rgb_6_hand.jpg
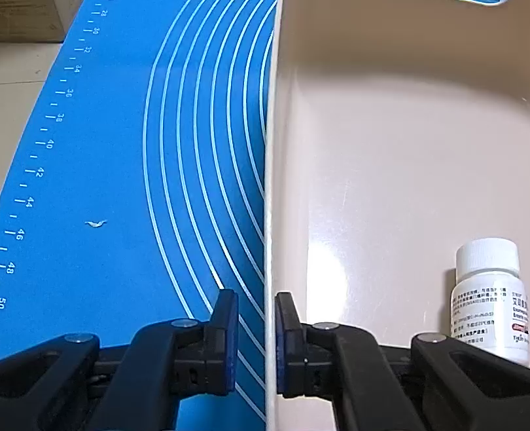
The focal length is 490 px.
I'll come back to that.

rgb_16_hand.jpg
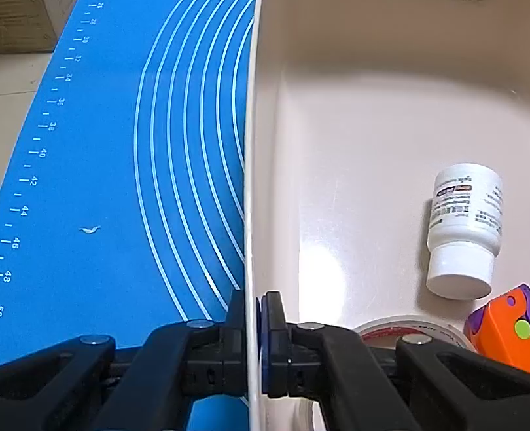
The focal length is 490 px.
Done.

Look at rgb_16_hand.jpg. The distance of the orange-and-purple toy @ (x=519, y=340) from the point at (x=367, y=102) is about 7in.
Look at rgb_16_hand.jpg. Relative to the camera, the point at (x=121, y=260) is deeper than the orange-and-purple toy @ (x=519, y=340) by 2in.
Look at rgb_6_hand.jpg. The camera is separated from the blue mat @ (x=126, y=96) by 11in.
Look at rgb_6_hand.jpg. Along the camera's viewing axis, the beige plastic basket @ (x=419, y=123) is 11in out.
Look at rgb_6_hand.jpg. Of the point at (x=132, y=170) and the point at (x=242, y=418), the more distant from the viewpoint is the point at (x=132, y=170).
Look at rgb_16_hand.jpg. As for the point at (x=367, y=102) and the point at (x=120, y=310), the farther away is the point at (x=367, y=102).
